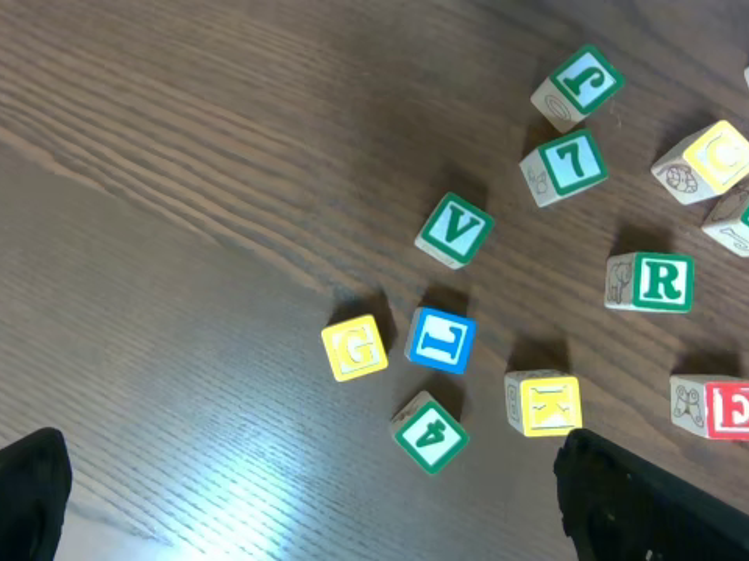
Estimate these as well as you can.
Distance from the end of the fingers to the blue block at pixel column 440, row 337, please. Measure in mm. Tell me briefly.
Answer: That's about 190 mm.
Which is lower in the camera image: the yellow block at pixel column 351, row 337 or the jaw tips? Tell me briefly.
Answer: In the camera image, the jaw tips appear lower than the yellow block at pixel column 351, row 337.
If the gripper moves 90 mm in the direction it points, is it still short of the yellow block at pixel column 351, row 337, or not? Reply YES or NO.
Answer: YES
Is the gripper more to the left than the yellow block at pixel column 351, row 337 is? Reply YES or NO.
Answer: YES
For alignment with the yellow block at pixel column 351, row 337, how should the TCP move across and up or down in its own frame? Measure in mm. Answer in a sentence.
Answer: It's 24 mm right and 77 mm down in the gripper's frame.
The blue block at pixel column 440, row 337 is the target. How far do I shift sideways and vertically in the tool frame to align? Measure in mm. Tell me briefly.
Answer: Move 72 mm right and 74 mm down.
